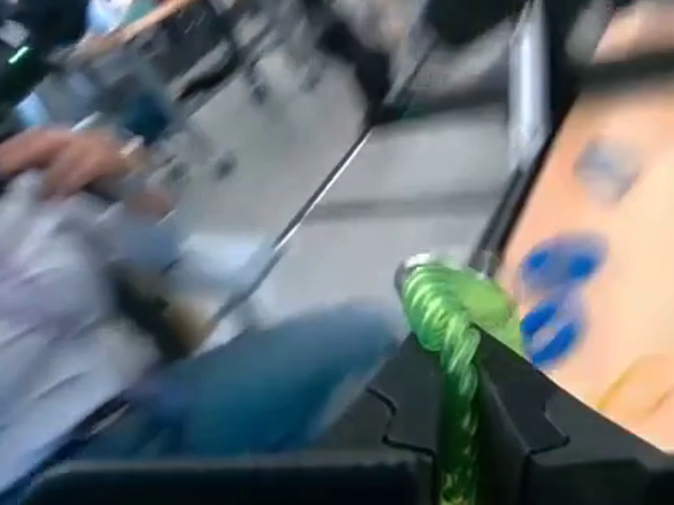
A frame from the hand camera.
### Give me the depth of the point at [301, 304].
about 1.98m

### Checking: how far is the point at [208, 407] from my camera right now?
about 0.76m

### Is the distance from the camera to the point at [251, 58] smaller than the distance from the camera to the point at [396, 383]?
no

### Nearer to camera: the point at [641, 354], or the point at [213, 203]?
the point at [641, 354]

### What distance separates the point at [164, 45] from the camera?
about 3.63m

